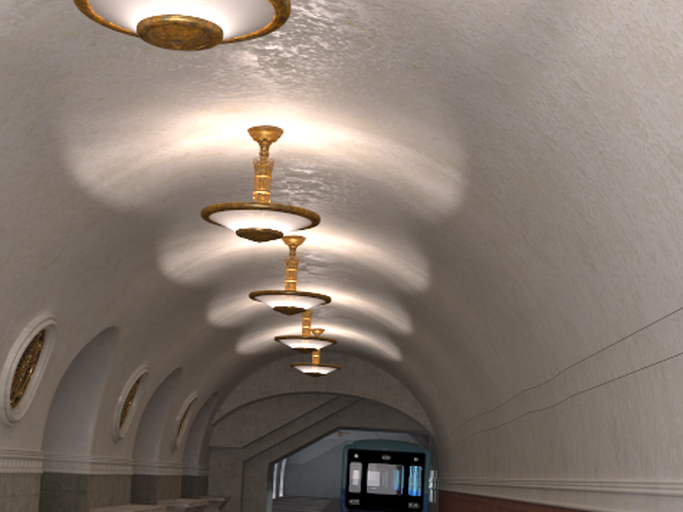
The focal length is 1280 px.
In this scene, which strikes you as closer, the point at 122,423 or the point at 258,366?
the point at 122,423

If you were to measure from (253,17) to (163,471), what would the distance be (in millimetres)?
18563

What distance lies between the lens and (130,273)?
14.5 m

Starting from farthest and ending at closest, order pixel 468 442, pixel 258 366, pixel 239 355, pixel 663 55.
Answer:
pixel 258 366 > pixel 239 355 > pixel 468 442 > pixel 663 55

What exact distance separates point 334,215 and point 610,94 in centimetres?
750

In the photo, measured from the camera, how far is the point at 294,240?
15511 mm

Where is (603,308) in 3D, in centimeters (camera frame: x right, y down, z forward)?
(184, 38, 918)

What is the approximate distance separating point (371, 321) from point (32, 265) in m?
11.1

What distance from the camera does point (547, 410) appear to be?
42.1ft

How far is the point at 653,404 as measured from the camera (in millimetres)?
8417

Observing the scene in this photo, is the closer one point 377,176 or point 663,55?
point 663,55

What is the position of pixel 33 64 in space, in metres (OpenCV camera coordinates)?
(-1.98, -1.23, 8.19)

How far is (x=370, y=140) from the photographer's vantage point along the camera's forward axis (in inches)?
417

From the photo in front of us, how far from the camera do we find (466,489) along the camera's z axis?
885 inches

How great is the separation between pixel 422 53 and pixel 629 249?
5.75ft

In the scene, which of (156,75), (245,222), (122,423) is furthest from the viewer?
(122,423)

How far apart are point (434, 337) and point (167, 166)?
8282 millimetres

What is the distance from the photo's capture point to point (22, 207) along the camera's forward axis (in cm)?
1033

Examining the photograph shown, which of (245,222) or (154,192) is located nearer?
(245,222)

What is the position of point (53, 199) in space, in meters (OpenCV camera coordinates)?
(-2.43, -0.48, 10.70)

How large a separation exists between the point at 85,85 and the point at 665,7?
462 centimetres

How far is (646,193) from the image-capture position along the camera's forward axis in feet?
23.3

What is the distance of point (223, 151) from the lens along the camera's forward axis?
1147 centimetres
